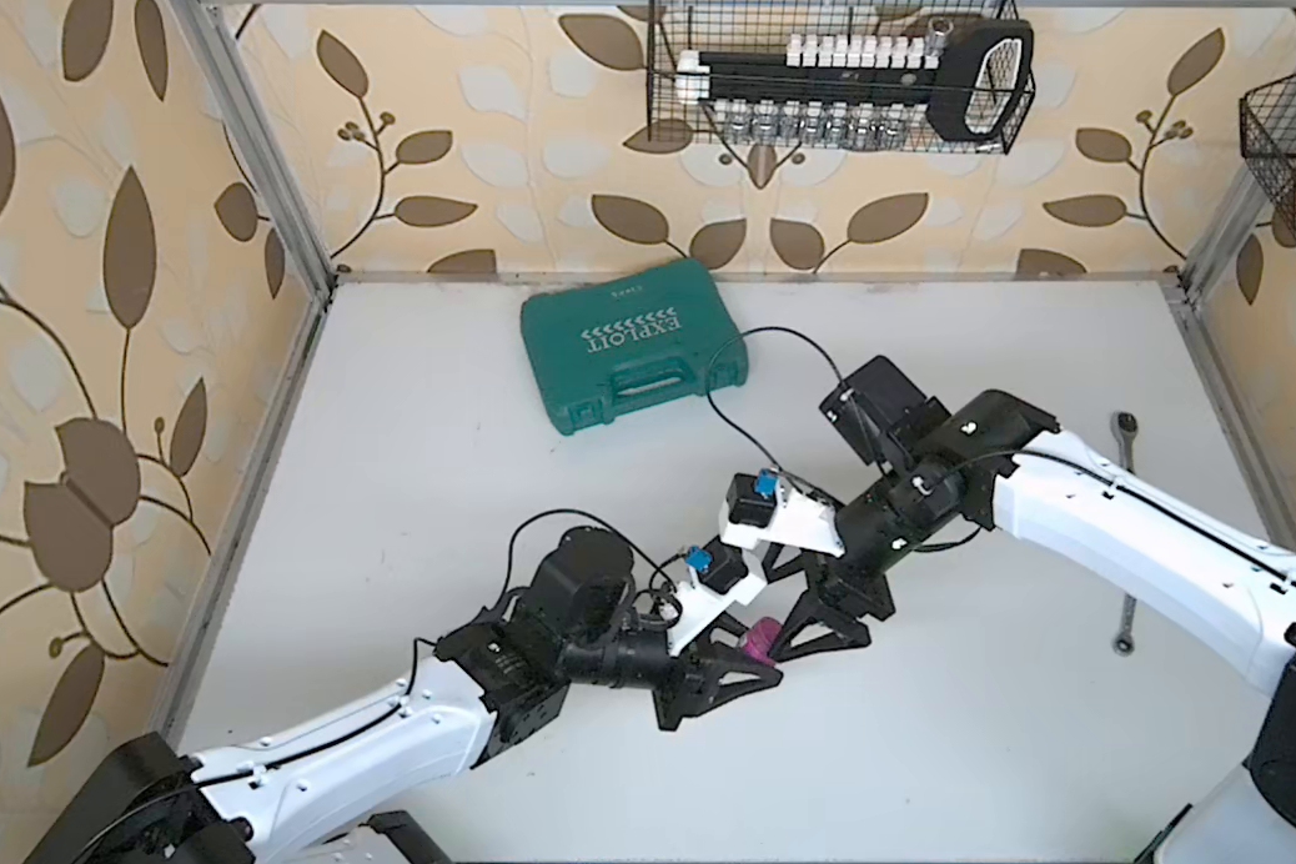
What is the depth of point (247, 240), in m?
1.12
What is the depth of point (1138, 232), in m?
1.21
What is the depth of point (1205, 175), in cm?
113.1
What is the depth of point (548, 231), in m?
1.22
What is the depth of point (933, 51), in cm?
83.0
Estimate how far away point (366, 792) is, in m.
0.51
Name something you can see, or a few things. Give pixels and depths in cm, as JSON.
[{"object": "black socket holder set", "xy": [817, 93], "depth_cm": 86.9}, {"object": "green plastic tool case", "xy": [621, 345], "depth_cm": 109.6}]
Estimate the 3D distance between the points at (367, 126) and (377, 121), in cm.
1.4
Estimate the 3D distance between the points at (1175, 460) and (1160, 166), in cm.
36.1
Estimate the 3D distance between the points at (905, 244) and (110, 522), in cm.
94.8
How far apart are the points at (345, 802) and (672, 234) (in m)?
0.85
